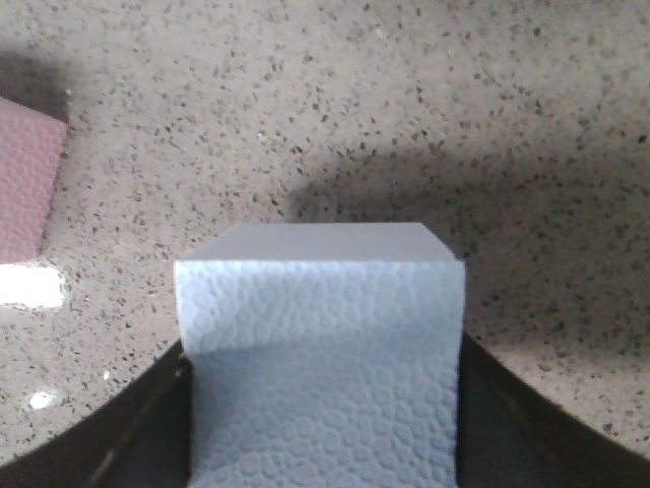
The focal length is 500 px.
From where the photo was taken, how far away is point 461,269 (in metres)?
0.100

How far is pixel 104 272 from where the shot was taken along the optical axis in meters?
0.206

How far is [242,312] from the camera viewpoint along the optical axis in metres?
0.103

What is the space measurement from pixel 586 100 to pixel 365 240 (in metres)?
0.090

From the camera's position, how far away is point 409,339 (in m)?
0.101

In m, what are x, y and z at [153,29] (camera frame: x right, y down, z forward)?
(-0.063, -0.076, 0.189)

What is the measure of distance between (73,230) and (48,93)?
5.6 cm

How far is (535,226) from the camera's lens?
0.166 m

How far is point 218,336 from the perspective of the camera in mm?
104

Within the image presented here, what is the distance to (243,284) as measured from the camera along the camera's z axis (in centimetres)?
10.2

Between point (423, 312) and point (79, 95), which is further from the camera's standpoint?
point (79, 95)

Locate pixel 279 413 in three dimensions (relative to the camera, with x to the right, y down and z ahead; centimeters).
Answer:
(-0.9, 3.8, 10.5)

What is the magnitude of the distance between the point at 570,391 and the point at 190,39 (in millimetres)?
182

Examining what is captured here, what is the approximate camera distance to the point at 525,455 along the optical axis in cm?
7.3

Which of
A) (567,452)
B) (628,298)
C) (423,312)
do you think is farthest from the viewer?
(628,298)

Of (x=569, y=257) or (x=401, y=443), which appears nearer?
(x=401, y=443)

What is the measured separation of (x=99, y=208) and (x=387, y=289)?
5.80 inches

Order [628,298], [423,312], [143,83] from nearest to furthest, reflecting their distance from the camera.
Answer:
[423,312]
[628,298]
[143,83]

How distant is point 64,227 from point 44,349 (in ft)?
0.180

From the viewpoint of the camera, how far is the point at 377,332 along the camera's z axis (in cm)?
10.2

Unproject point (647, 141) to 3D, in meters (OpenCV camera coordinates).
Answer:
(0.100, -0.028, 0.156)

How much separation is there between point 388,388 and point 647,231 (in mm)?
109

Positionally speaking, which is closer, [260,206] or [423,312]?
[423,312]
